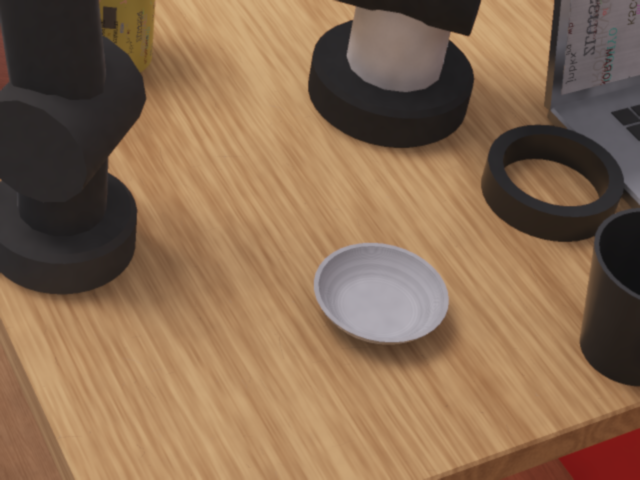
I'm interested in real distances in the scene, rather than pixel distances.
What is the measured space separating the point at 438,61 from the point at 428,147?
6.3 centimetres

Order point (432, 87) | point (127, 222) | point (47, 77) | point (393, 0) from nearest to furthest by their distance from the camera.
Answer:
1. point (47, 77)
2. point (127, 222)
3. point (393, 0)
4. point (432, 87)

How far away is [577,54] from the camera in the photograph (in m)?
1.04

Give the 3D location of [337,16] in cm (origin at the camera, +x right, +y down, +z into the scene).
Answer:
(1.4, -17.9, 112.3)

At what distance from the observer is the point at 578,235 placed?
96.4 cm

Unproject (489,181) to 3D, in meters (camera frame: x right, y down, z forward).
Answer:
(0.118, -0.041, 0.976)

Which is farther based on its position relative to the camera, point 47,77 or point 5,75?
point 5,75

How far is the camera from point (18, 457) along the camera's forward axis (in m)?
1.83

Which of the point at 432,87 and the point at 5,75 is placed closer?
the point at 5,75

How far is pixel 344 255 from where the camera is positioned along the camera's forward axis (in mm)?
903

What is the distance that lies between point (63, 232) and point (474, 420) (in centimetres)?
27.4

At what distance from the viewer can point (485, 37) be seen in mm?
1130

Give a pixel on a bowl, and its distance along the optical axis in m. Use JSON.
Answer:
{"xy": [381, 293], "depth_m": 0.901}

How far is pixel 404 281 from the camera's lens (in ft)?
2.98

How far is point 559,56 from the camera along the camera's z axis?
3.393 feet

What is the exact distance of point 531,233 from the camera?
96.4 centimetres

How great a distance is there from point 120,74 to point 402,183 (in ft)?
0.82

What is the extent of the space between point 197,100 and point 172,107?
0.81 inches
